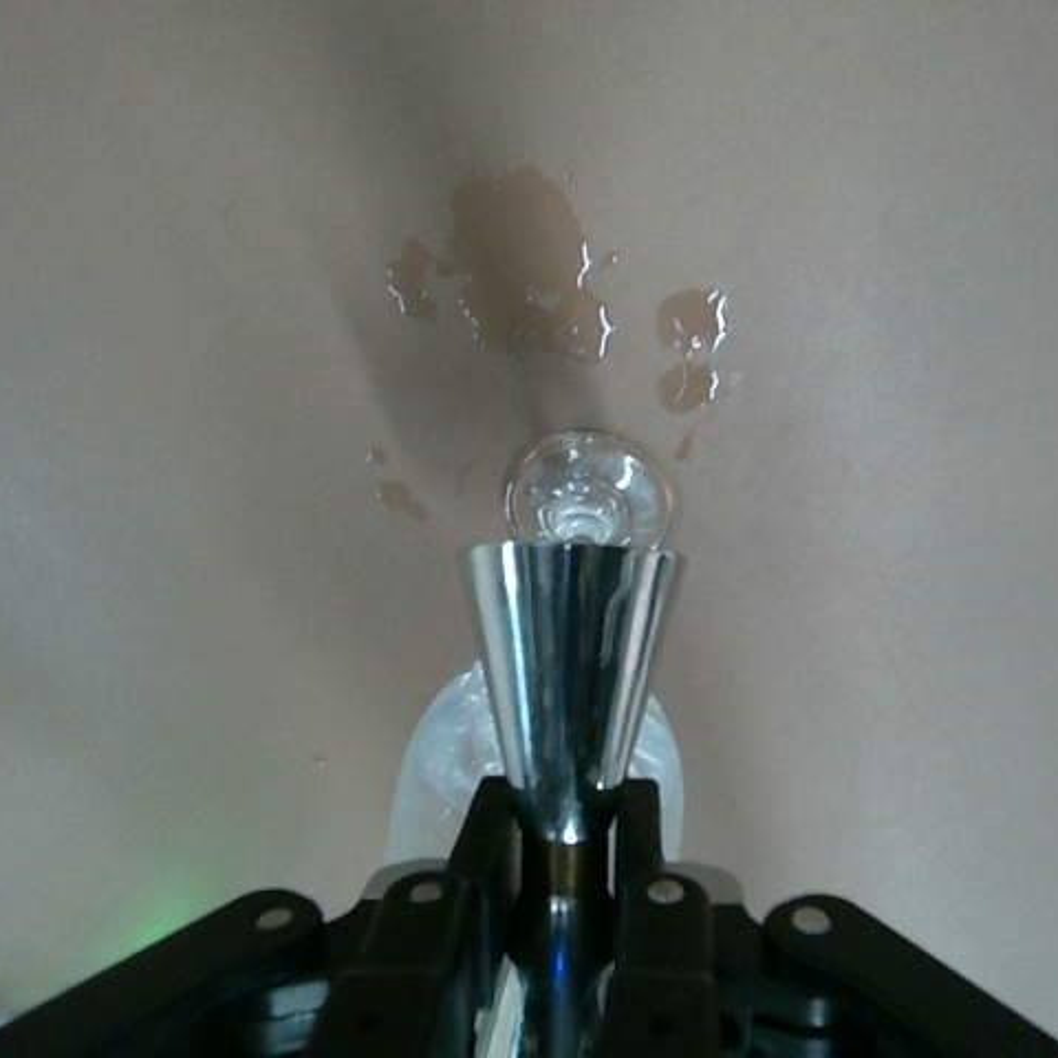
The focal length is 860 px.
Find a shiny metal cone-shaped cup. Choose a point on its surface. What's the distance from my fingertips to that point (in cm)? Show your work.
Where the fingertips would meet: at (566, 861), depth ≈ 16.4 cm
Shiny metal cone-shaped cup: at (565, 611), depth ≈ 13.8 cm
Ahead = object depth − fingertip depth = 13.8 − 16.4 = -2.6 cm
Right of the fingertips ≈ 0.2 cm
Down from the fingertips ≈ -5.0 cm
Distance = √(ahead² + right² + down²) = √((-2.6)² + 0.2² + (-5.0)²) = 5.6 cm
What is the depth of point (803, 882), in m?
0.485
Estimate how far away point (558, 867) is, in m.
0.140
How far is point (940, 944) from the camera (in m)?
0.514
